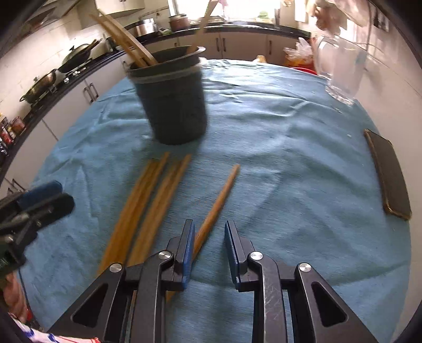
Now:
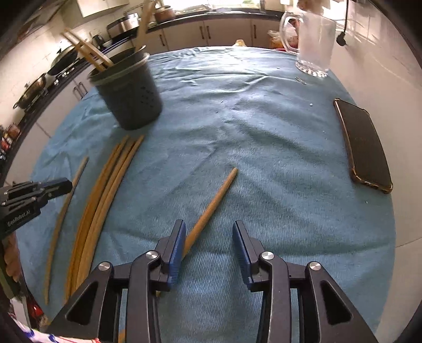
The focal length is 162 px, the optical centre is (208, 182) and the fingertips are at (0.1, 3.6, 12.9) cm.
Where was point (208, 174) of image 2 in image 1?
[276, 208]
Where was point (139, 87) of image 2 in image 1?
[194, 96]
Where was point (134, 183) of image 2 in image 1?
[187, 215]
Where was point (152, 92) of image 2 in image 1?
[202, 104]
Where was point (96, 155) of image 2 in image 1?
[124, 170]
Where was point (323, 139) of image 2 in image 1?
[364, 173]
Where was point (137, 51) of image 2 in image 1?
[194, 52]
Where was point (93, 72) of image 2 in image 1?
[132, 66]
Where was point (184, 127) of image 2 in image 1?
[240, 150]
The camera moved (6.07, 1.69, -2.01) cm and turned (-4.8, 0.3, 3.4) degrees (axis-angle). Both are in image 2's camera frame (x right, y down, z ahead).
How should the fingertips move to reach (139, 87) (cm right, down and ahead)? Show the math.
Same point in image 1: (194, 96)
Lens distortion: too large to triangulate
Depth ≈ 15.5 cm
Right of the camera ≈ -8.2 cm
Down from the camera ≈ -11.3 cm
From the fingertips = (right, down, depth) − fingertips = (-8.2, -11.3, 15.5) − (0.1, 3.6, 12.9) = (-8.3, -14.9, 2.6) cm
Between the fingers? no
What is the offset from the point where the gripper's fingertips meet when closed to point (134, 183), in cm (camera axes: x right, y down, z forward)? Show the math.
Same point in image 1: (187, 215)
Lens distortion: too large to triangulate
Depth ≈ 16.1 cm
Right of the camera ≈ -7.9 cm
Down from the camera ≈ 0.1 cm
From the fingertips = (right, down, depth) − fingertips = (-7.9, 0.1, 16.1) − (0.1, 3.6, 12.9) = (-8.0, -3.5, 3.2) cm
Between the fingers? no
